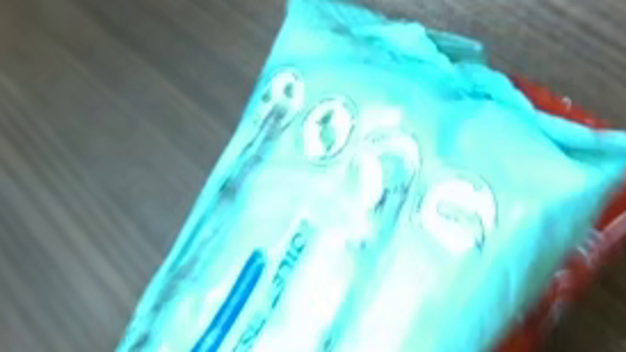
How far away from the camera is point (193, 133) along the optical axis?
186mm

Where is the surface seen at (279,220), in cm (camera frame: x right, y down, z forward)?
(-0.6, 0.8, 13.4)

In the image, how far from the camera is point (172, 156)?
18.9cm

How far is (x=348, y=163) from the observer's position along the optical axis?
127 mm

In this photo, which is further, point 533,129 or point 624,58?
point 624,58

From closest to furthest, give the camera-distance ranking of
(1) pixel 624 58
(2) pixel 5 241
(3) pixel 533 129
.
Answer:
(3) pixel 533 129 < (1) pixel 624 58 < (2) pixel 5 241

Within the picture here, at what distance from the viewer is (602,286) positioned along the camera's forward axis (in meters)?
0.14

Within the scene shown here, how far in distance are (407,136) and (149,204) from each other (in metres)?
0.09

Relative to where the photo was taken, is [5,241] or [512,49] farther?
[5,241]

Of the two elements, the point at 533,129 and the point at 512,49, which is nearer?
the point at 533,129

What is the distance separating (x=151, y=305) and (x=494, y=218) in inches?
2.91

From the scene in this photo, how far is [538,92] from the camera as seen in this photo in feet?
0.47

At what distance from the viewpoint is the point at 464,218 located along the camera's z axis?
0.386ft

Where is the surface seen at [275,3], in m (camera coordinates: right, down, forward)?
(-0.009, -0.041, 0.174)

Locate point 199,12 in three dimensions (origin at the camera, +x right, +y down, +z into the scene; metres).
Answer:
(-0.029, -0.041, 0.184)

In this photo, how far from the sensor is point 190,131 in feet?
0.61

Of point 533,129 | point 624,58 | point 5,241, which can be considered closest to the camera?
point 533,129

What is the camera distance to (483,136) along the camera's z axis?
0.12m

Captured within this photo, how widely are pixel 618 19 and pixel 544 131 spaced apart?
0.131 feet

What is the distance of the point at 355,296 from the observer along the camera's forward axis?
0.13 metres

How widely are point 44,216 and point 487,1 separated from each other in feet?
0.45

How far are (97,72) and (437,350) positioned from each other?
12.7 cm

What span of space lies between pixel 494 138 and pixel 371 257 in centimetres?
2.8
